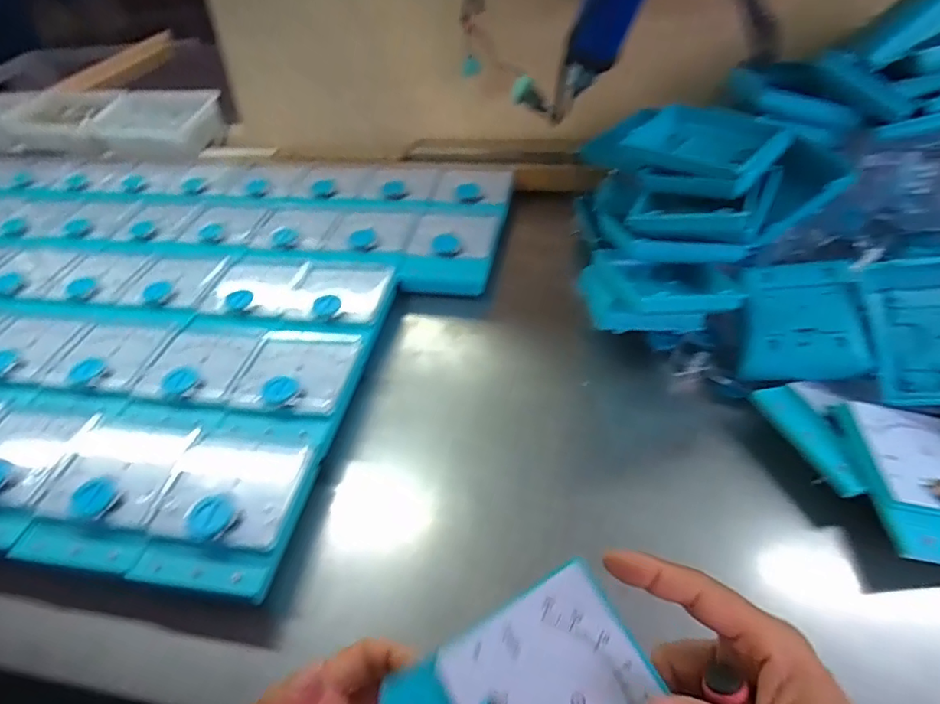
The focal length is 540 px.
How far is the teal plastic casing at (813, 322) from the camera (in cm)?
44.7
